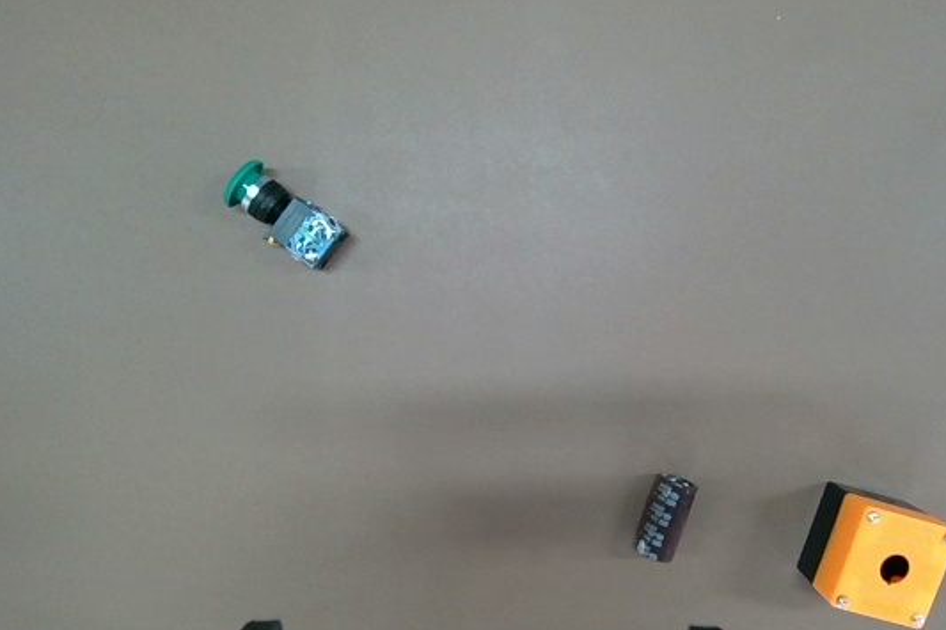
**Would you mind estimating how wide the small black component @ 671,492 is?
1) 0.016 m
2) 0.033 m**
2) 0.033 m

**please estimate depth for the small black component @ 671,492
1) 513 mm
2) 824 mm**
1) 513 mm

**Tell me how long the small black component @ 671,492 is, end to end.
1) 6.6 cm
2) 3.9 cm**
1) 6.6 cm

